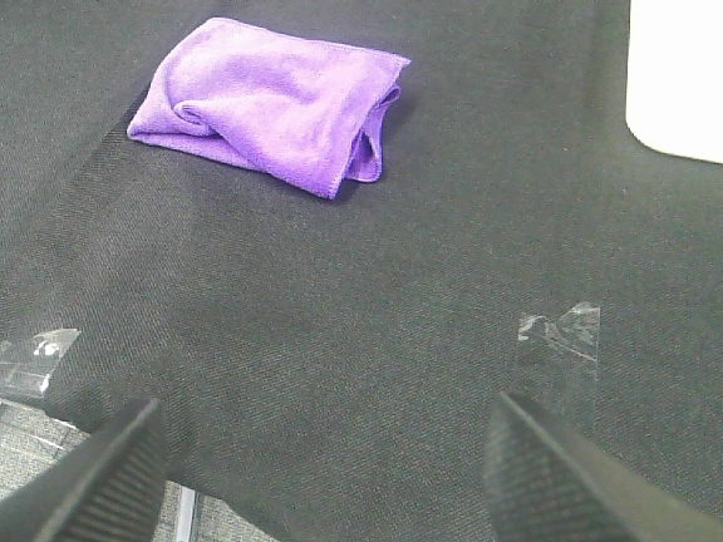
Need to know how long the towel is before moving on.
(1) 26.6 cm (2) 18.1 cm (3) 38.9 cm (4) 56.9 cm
(2)
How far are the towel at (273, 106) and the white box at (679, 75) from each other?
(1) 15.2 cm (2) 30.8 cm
(2)
